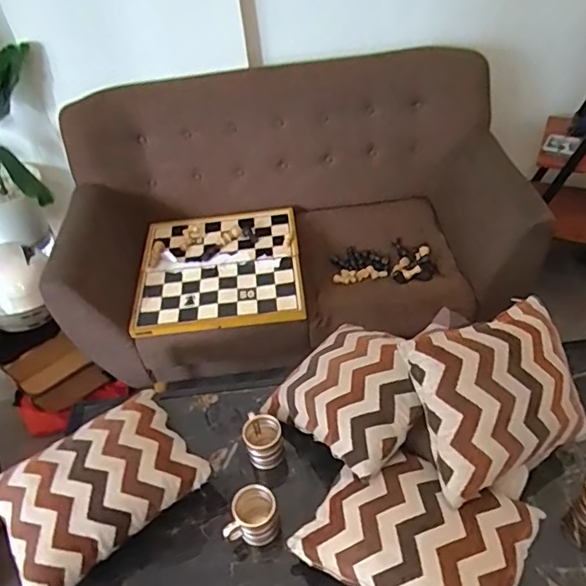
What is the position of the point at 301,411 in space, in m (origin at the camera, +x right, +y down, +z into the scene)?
(0.018, 0.237, 1.036)

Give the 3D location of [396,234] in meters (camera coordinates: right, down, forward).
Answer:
(0.344, -0.194, 1.722)

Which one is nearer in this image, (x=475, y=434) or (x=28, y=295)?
(x=475, y=434)

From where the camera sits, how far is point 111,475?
938mm

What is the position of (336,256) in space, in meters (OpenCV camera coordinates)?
(0.143, -0.121, 1.717)

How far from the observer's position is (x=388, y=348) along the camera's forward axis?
101.5 cm

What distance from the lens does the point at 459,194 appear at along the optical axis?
64.57 inches

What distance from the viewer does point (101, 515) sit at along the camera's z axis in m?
0.900

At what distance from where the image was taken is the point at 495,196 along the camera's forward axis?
1.483 m

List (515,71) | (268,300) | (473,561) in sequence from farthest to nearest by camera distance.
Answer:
1. (515,71)
2. (268,300)
3. (473,561)

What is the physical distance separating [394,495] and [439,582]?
5.51 inches

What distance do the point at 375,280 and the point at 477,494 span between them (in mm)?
859

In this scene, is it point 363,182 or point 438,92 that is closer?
point 438,92

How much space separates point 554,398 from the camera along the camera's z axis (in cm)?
89.9

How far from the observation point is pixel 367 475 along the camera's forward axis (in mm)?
876

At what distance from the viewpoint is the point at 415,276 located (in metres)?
1.589

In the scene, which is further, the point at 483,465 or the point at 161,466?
the point at 161,466

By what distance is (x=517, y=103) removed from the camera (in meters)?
1.981

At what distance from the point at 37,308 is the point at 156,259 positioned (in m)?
0.387

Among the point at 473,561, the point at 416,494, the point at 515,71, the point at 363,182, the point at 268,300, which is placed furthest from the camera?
the point at 515,71

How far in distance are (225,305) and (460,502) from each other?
876mm

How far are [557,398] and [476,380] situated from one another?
0.170m

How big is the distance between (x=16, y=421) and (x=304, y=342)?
1.263m
